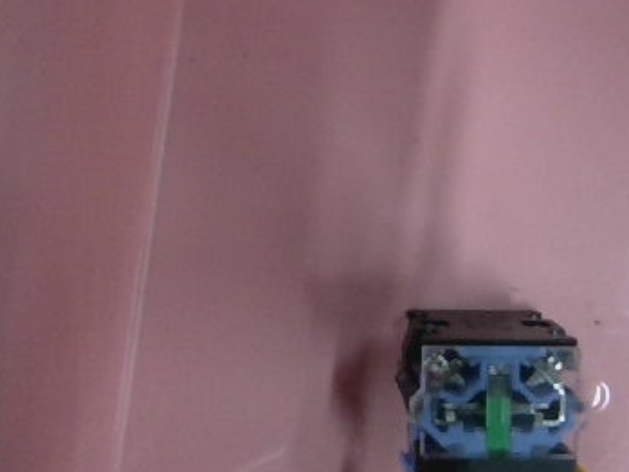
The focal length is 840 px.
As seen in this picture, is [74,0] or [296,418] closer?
[74,0]

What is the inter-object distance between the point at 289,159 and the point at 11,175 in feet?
0.202

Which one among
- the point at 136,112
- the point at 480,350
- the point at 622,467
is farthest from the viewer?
the point at 622,467

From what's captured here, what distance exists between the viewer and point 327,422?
19.8cm

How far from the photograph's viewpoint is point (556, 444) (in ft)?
0.520

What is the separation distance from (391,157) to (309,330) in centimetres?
4.4

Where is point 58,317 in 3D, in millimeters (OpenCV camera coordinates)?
(-51, 16, 169)

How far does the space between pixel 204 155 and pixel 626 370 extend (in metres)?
0.110

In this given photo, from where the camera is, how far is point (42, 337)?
6.50 inches

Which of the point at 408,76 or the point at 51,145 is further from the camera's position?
the point at 408,76

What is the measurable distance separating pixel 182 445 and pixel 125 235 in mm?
52

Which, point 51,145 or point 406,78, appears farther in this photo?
point 406,78

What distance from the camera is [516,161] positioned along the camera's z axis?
190mm

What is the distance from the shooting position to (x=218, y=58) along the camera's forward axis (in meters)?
0.184

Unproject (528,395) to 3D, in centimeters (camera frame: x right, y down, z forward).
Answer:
(4.0, 2.9, 15.6)

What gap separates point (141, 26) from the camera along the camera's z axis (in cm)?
17.5

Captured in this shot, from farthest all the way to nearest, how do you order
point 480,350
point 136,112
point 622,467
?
point 622,467 > point 136,112 > point 480,350

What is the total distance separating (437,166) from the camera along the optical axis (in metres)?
0.189

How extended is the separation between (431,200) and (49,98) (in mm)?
86

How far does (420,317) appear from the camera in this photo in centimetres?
17.2

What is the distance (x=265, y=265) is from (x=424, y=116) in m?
0.049

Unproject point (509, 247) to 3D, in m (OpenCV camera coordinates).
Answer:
(0.045, 0.003, 0.193)

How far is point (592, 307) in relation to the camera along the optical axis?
196 mm
